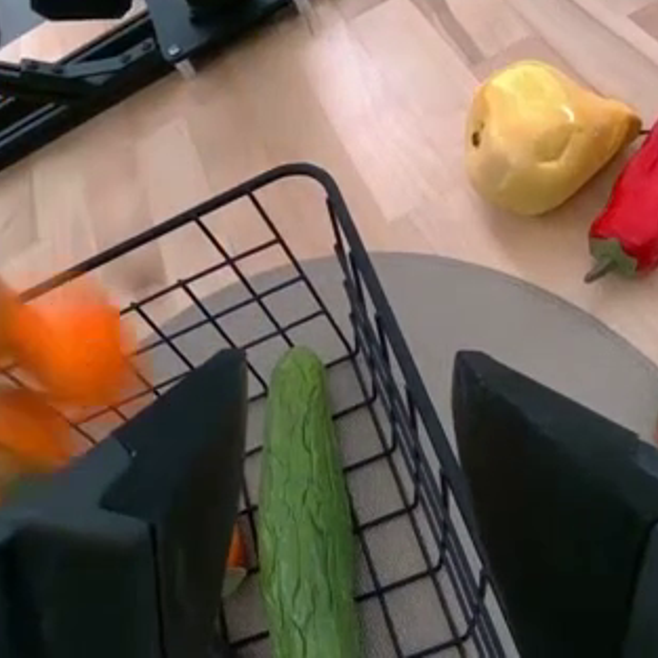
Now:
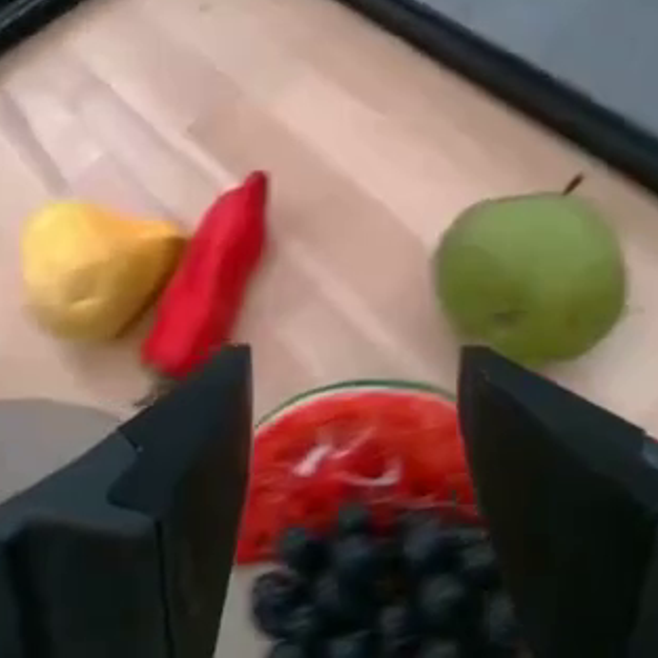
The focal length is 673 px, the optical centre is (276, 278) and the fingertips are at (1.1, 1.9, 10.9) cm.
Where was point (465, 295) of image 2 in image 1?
out of view
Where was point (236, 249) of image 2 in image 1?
out of view
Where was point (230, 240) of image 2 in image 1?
out of view
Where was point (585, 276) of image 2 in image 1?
out of view
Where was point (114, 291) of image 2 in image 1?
[575, 160]
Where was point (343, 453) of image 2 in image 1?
out of view
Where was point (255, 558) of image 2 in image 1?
out of view
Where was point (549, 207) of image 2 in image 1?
out of view
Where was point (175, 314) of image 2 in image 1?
[634, 198]
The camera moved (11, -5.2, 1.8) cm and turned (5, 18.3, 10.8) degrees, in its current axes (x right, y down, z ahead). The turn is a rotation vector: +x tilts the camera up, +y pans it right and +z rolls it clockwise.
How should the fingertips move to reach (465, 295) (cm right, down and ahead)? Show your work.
Same point in image 1: out of view, so can't triangulate
Depth by eye ≈ 30.6 cm
Right of the camera = (x - centre x) × depth / focal length = (465 - 276) × 30.6 / 673 = 8.6 cm
Down from the camera = (y - centre y) × depth / focal length = (295 - 278) × 30.6 / 673 = 0.8 cm
From the fingertips = (right, down, depth) - fingertips = (8.6, 0.8, 30.6) - (1.1, 1.9, 10.9) = (7.5, -1.1, 19.7) cm
Between the fingers? no
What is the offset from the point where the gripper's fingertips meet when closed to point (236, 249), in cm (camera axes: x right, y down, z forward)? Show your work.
Same point in image 1: out of view, so can't triangulate
Depth by eye ≈ 37.0 cm
Right of the camera = (x - centre x) × depth / focal length = (236 - 276) × 37.0 / 673 = -2.2 cm
Down from the camera = (y - centre y) × depth / focal length = (249 - 278) × 37.0 / 673 = -1.6 cm
From the fingertips = (right, down, depth) - fingertips = (-2.2, -1.6, 37.0) - (1.1, 1.9, 10.9) = (-3.3, -3.5, 26.1) cm
Between the fingers? no
